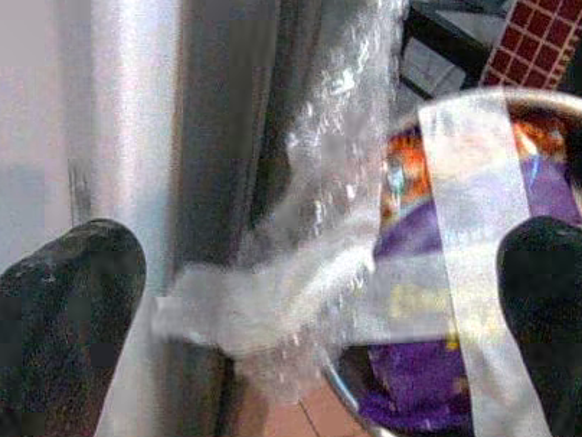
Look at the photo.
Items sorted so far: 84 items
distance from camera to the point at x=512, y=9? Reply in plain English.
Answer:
From the lens, the point at x=512, y=9 is about 105.1 cm away.
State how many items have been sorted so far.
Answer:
84 items
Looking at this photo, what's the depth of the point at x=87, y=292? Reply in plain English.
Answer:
In this image, the depth of the point at x=87, y=292 is roughly 7.9 cm.
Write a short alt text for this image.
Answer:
Gripper near clear plastic and purple packaging
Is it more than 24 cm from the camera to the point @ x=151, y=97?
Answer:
no
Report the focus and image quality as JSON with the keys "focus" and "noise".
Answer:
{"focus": "soft, with some blur", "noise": "grainy"}
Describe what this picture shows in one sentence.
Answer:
Between two dark gripper fingers, crumpled clear plastic wrap hangs beside a grey and white upright surface, next to a round metal-rimmed container holding something purple and orange with pale strips across it.
